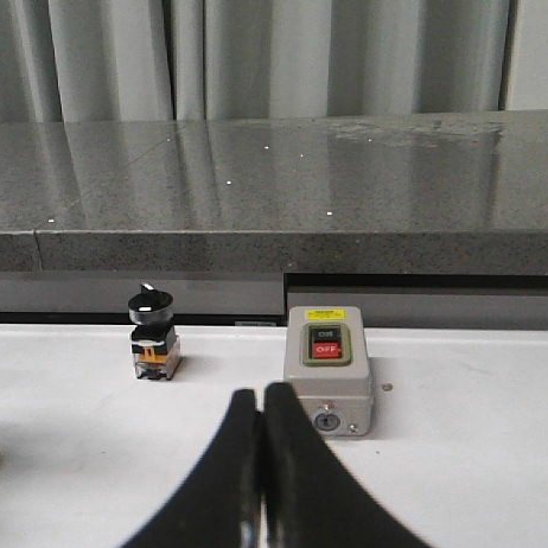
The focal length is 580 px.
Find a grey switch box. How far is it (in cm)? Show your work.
Position in the image: (327, 370)
Edges: (285, 371), (370, 371)
Size in the image = 370 − 285 = 85 px
Physical size ≈ 5.6 cm
Depth = focal length × physical size / size in the image = 580 × 5.6 / 85 = 38.2 cm
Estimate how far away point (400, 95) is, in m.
1.038
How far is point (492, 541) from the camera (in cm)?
31.8
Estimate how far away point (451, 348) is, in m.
0.495
